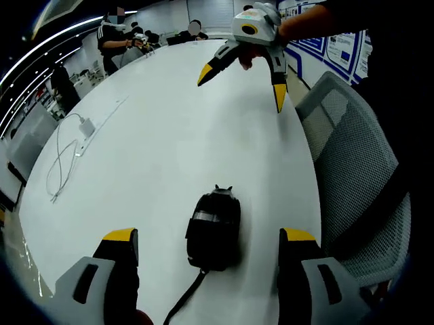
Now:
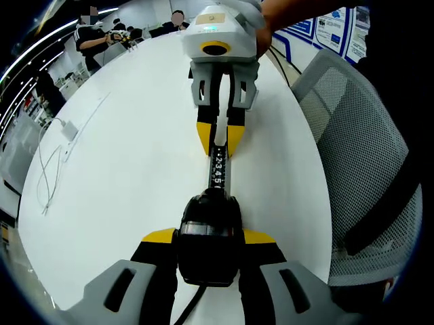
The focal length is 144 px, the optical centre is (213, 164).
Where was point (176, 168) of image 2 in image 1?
[188, 169]
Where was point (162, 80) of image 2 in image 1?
[179, 90]
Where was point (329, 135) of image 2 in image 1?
[327, 151]
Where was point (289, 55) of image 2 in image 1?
[300, 71]
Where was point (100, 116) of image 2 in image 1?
[118, 116]
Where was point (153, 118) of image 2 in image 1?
[170, 124]
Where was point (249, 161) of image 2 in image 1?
[251, 168]
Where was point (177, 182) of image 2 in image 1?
[188, 180]
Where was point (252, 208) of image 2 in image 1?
[250, 207]
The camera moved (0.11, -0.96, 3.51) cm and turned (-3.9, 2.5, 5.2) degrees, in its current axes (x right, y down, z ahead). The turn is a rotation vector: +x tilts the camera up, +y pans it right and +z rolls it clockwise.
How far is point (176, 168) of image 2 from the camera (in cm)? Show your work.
Same point in image 1: (188, 169)
Lens distortion: small
Without the rotation = (188, 169) rotated by (3.9, -2.5, -5.2) degrees = (182, 162)
Shift in x = 182 − 176 = 6 px, too small to triangulate
Estimated depth ≈ 19.9 cm
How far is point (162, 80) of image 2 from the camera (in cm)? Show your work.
Same point in image 1: (179, 90)
Lens distortion: too large to triangulate
Estimated depth ≈ 34.0 cm
